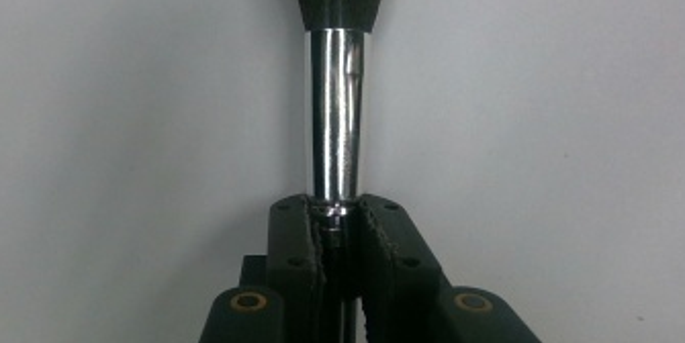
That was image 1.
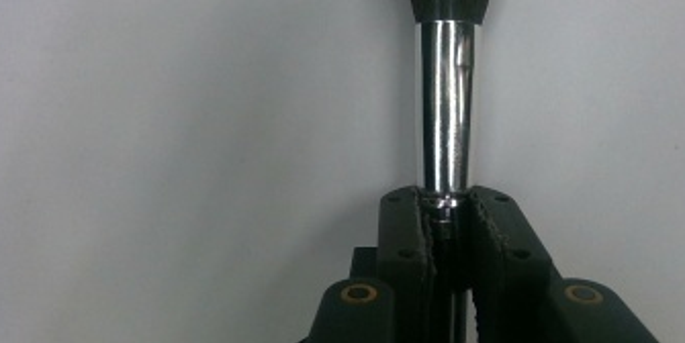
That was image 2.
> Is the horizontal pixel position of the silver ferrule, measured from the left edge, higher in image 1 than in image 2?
no
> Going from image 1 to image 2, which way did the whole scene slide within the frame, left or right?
right
